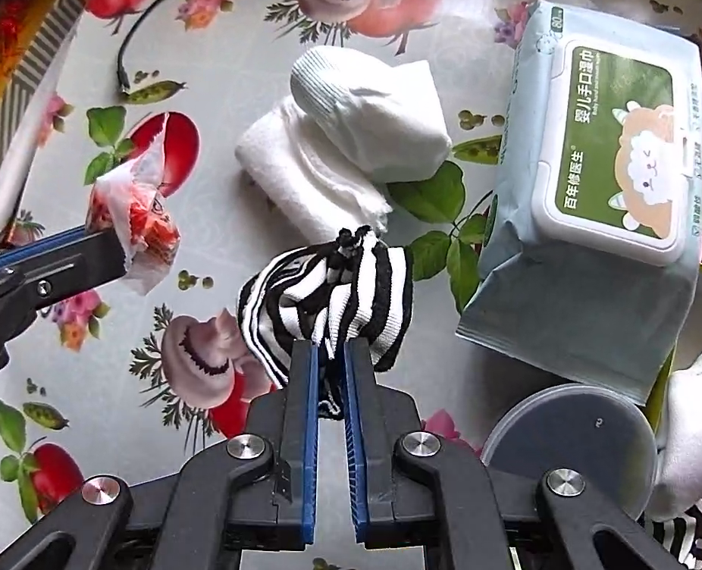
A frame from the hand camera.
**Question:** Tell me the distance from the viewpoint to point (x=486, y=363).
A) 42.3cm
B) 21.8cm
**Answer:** B

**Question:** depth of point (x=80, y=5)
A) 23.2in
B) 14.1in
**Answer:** B

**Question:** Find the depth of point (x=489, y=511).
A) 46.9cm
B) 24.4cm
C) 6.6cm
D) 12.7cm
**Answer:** C

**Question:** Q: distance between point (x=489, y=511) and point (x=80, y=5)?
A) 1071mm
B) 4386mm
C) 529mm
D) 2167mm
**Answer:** C

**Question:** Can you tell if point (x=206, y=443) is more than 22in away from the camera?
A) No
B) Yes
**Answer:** A

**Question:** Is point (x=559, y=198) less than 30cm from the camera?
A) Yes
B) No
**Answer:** A

